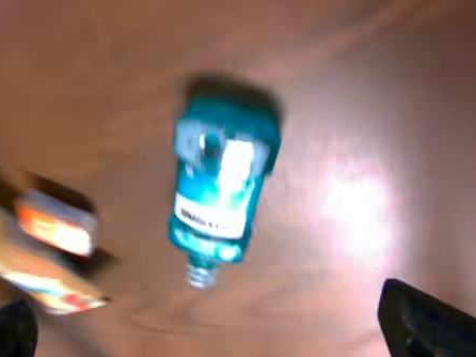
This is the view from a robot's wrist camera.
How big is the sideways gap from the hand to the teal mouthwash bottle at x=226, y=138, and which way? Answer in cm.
right 2.0 centimeters
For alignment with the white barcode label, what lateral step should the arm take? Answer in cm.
right 1.7 centimeters
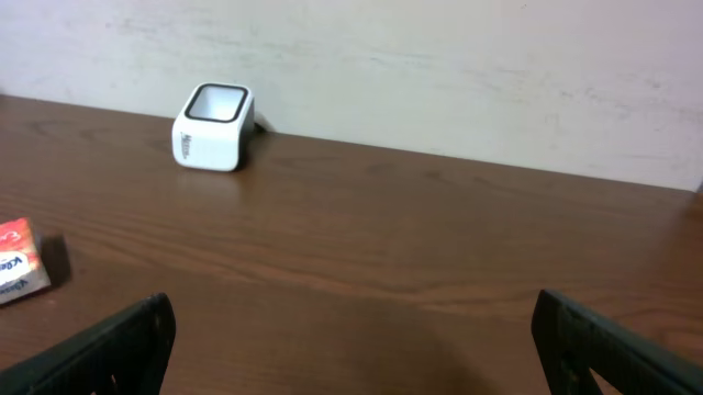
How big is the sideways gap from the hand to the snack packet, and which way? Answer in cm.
left 24.5 centimeters
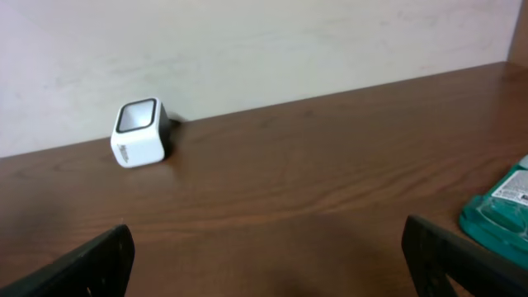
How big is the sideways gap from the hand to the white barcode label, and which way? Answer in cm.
right 24.1 centimeters
